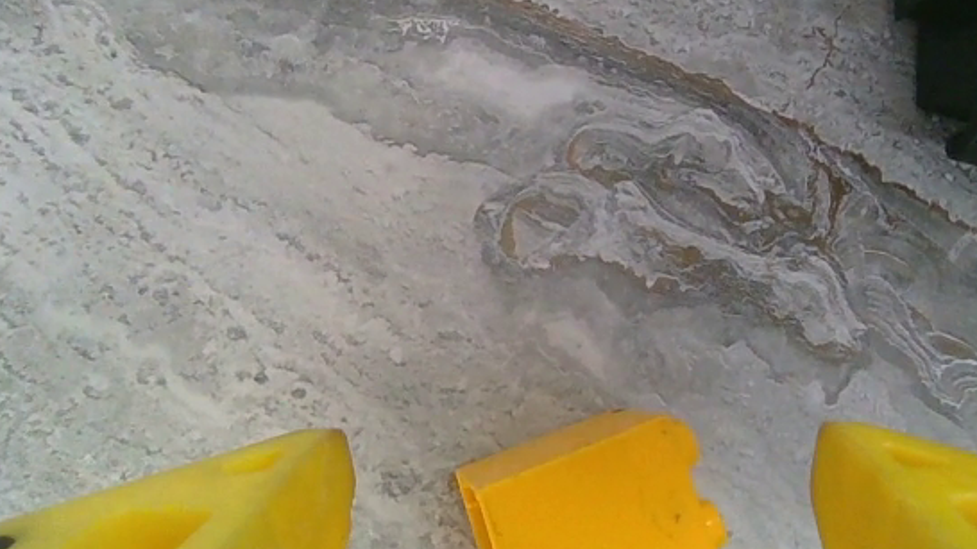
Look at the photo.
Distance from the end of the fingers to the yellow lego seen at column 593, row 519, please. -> About 41 millimeters straight-line.
